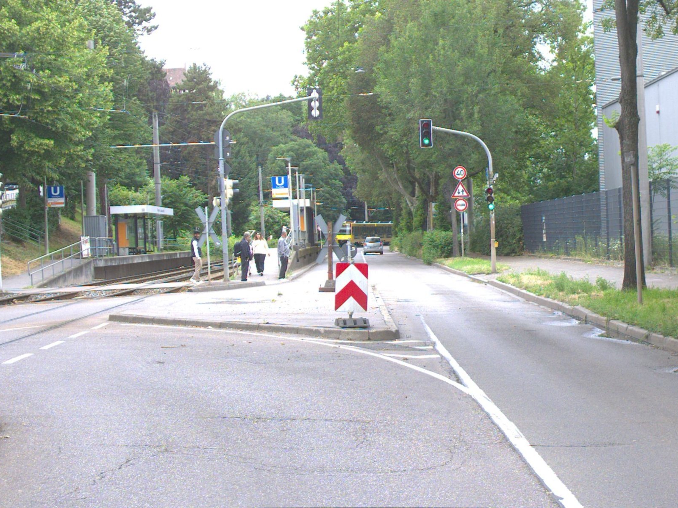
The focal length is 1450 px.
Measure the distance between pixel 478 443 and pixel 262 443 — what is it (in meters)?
1.59

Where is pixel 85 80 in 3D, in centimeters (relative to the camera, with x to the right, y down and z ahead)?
(-1053, -718, 6053)

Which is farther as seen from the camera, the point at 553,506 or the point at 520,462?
the point at 520,462

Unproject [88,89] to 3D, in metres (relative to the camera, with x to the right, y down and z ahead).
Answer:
(-10.42, -6.79, 60.53)

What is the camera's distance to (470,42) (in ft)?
221

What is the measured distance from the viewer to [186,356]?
725 inches

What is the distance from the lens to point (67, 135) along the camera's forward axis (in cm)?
5962

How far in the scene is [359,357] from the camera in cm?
1828

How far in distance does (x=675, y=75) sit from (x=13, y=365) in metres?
51.4

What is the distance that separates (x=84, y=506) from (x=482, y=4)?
202ft

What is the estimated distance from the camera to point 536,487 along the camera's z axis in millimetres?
8820

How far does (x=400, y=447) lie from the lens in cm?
1050

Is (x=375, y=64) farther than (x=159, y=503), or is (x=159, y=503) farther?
(x=375, y=64)

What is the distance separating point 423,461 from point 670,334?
11140 mm

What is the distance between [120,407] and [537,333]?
11.6 m

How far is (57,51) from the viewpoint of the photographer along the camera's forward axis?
59662 millimetres

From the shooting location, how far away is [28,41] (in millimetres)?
58563

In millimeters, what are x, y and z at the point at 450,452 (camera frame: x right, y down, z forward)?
(785, 1396, 10256)

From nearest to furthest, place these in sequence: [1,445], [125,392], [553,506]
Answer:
[553,506], [1,445], [125,392]

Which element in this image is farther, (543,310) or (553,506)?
(543,310)

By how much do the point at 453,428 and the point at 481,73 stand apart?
188ft

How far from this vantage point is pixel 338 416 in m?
12.2

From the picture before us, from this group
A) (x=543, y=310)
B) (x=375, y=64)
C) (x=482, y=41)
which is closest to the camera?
(x=543, y=310)
